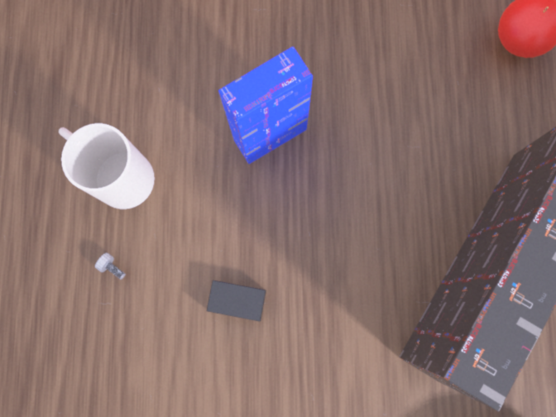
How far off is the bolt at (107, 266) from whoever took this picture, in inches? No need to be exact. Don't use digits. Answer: Twenty-eight inches.
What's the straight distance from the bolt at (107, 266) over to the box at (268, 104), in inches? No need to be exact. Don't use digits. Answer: Twelve inches.
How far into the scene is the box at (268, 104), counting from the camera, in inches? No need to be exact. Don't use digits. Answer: Twenty-three inches.
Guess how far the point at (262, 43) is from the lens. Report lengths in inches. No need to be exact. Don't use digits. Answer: Thirty inches.
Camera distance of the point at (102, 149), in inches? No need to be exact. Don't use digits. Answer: Twenty-eight inches.
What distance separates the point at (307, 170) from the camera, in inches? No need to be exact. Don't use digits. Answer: Twenty-nine inches.
